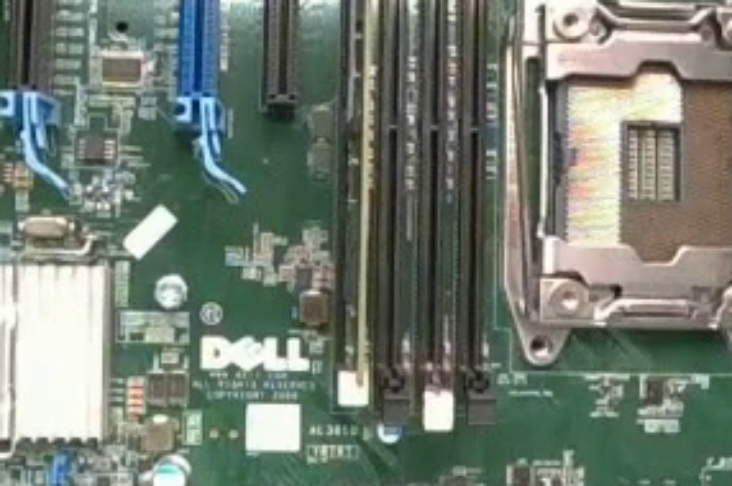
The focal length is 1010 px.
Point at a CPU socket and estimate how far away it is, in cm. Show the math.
Location: (646, 111)
Endpoints: (652, 3), (652, 328)
Size in the image = 328 - 3 = 325 px
True size ~ 8.3 cm
Depth = focal length * true size / size in the image = 1010 * 8.3 / 325 = 25.8 cm
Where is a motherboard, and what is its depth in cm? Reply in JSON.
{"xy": [385, 154], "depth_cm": 25.1}
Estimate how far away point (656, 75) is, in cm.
25.9
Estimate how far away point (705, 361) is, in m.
0.259
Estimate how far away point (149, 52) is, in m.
0.252
